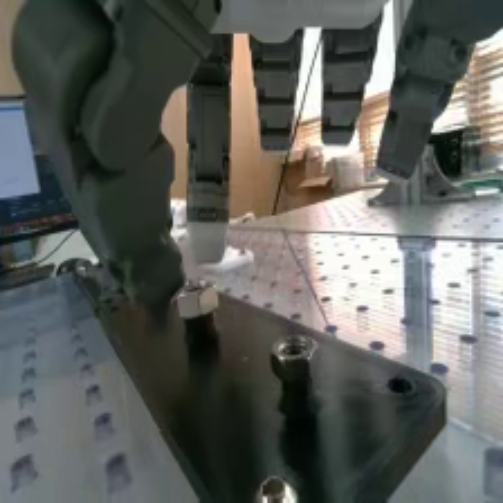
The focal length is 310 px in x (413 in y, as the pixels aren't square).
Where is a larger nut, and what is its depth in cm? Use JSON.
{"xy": [293, 355], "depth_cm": 8.8}
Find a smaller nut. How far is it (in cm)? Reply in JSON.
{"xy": [196, 299], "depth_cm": 13.7}
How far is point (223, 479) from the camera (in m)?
0.074
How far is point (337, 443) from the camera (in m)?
0.077
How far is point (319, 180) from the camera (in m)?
2.961
